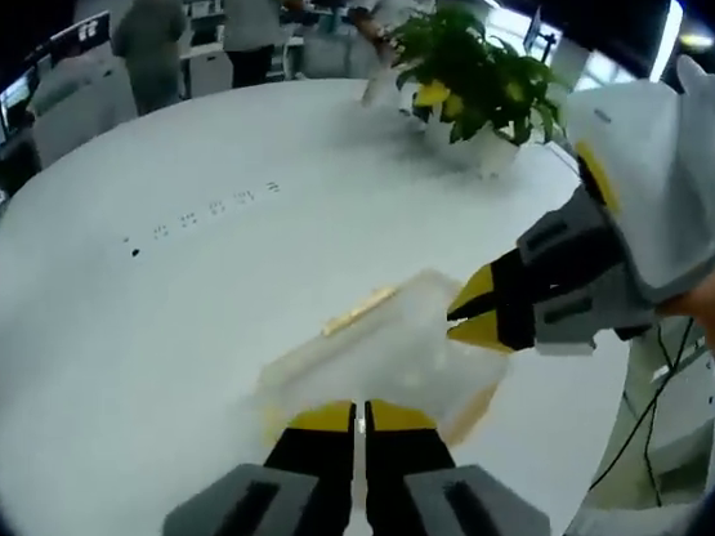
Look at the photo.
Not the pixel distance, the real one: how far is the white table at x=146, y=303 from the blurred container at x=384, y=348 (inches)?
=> It comes to 9.8 inches.
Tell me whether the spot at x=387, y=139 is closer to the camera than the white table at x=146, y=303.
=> No.
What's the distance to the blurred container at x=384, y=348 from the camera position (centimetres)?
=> 24.5 centimetres or so.
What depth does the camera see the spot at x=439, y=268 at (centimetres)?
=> That's 32.1 centimetres.
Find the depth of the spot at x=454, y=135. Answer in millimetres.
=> It's 410 millimetres away.
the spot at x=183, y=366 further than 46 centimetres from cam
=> No.
